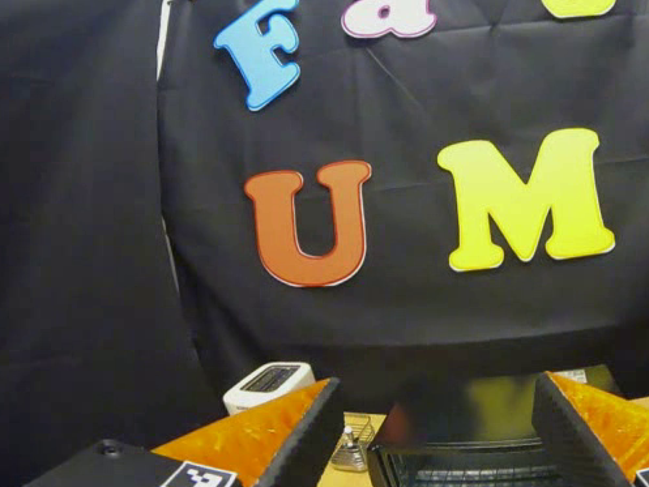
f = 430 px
How far would I have to move to get from pixel (x=631, y=26) to pixel (x=524, y=92) in a straight line in millimetres? Return JSON.
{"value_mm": 310}
Say how far pixel (x=588, y=85) is from pixel (x=308, y=118). (Unit: millimetres) Return JSON.
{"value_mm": 605}
Depth of pixel (x=588, y=85) from the viewer in millimetres? Return JSON.
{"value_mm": 640}
Taking depth into account, what's the distance between pixel (x=522, y=56) and pixel (x=173, y=240) in millimetres? Return JSON.
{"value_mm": 949}
